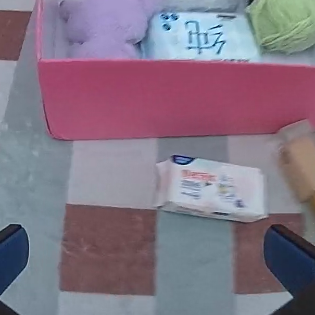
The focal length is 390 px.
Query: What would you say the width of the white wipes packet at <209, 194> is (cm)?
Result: Roughly 4.5 cm.
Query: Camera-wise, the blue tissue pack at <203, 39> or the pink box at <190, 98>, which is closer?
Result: The pink box.
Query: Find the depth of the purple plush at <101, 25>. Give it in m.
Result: Roughly 0.334 m.
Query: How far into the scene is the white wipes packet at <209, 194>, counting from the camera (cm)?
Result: Roughly 29.4 cm.
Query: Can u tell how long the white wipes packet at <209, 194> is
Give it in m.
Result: Roughly 0.087 m.
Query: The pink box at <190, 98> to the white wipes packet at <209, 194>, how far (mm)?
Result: Roughly 75 mm.
